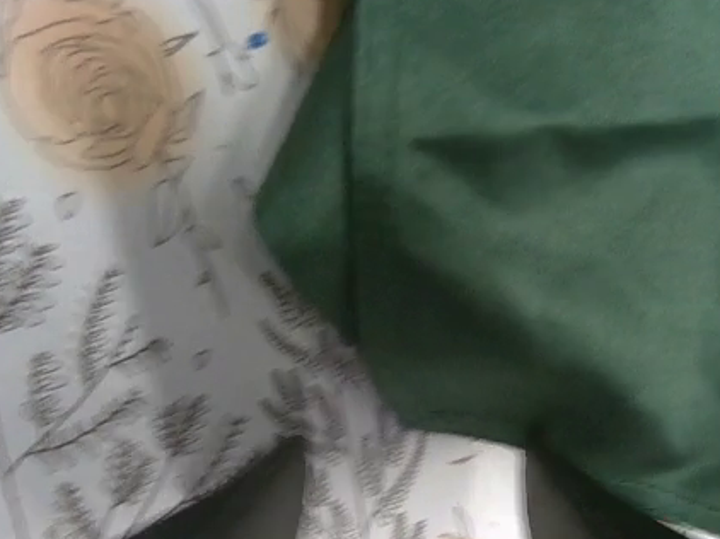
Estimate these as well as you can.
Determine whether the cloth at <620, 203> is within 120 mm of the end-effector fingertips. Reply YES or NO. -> YES.
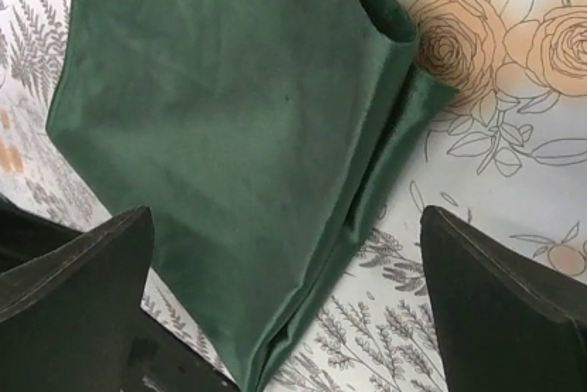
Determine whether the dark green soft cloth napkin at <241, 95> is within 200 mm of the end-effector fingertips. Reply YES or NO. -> YES.
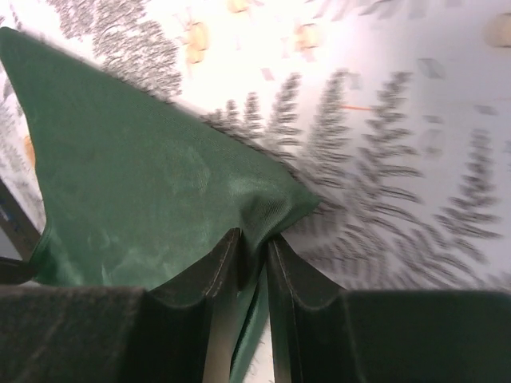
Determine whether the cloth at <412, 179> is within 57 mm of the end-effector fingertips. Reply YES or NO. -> NO.
